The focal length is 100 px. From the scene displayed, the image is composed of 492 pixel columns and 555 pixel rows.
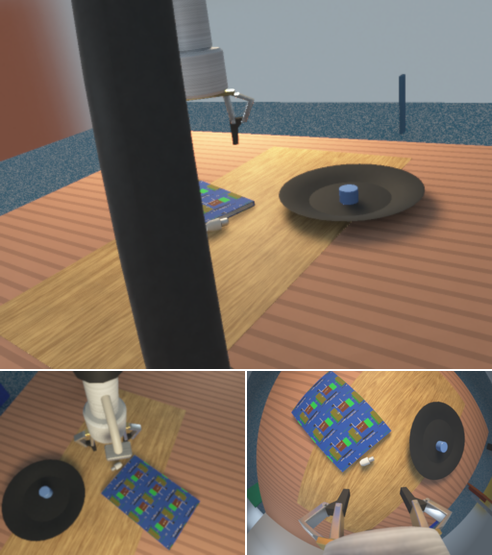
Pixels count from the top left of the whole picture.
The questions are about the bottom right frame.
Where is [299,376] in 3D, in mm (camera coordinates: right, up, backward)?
(-215, 265, -155)

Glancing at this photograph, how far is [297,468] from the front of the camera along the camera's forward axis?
0.250 m

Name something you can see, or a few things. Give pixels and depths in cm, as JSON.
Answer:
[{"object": "plug", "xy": [366, 460], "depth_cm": 22.8}, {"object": "cylinder", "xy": [441, 446], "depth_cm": 20.9}, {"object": "book", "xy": [339, 420], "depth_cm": 20.3}, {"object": "plate", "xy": [433, 431], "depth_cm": 21.8}]

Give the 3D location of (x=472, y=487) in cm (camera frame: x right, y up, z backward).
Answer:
(232.6, -55.6, -125.8)

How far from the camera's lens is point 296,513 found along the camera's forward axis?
0.320m

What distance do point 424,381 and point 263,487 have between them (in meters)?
0.814

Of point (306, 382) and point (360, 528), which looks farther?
point (360, 528)

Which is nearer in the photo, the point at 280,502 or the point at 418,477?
the point at 418,477

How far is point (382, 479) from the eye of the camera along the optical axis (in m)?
0.263

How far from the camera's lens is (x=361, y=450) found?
0.746ft

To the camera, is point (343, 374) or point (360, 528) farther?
point (360, 528)

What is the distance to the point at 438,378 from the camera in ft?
0.542

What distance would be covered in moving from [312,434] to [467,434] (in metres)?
0.516

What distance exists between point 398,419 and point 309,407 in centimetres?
23.0

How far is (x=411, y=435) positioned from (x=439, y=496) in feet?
0.926

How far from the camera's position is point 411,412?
207mm

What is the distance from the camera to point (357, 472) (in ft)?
0.838

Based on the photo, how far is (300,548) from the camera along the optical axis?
36.6 cm
